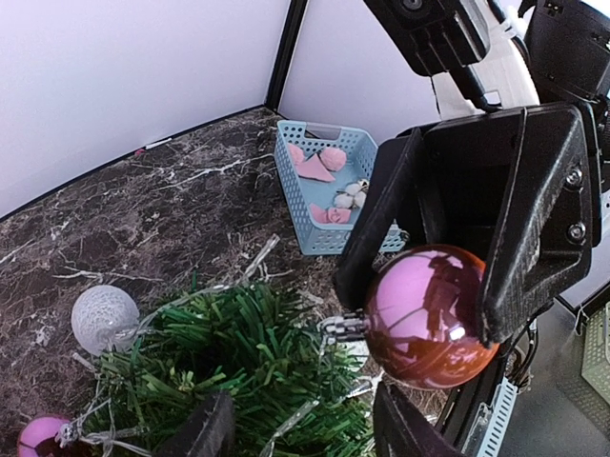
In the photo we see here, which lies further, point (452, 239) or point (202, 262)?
point (202, 262)

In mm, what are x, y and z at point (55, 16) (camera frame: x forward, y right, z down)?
(317, -356, -314)

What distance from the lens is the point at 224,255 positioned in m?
0.49

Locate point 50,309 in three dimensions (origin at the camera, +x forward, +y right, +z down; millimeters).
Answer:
(345, -331, 108)

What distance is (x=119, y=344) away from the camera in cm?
15.9

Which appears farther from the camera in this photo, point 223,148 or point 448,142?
point 223,148

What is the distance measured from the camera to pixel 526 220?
70 millimetres

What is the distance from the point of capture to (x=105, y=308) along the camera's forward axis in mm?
177

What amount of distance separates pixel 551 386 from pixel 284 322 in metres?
0.63

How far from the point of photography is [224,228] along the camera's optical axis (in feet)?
1.71

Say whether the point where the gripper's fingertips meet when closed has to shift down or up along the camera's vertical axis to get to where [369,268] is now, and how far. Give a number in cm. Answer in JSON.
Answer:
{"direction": "up", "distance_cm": 4.1}

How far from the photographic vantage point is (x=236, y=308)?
0.15m

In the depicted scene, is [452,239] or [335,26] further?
[335,26]

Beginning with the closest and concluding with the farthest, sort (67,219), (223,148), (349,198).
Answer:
1. (67,219)
2. (349,198)
3. (223,148)

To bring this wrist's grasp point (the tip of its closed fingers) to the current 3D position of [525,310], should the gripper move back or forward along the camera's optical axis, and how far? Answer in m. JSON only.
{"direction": "back", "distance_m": 0.020}

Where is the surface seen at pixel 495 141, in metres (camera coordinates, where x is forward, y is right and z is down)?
(0.110, 0.078, -0.035)

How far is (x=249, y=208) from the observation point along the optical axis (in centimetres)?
56.4

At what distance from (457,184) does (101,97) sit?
58.6cm

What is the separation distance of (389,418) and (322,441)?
0.06m

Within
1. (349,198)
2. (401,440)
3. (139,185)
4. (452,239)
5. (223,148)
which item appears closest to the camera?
(401,440)

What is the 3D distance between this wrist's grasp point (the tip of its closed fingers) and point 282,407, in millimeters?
37

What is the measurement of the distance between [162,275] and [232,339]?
1.075 ft

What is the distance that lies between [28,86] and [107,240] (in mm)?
283

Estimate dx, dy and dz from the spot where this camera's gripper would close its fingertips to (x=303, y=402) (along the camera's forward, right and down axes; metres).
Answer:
(0.031, 0.000, 0.018)

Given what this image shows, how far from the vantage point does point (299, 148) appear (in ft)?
2.19

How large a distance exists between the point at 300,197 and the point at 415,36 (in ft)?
1.35

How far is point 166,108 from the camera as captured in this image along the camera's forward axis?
622 mm
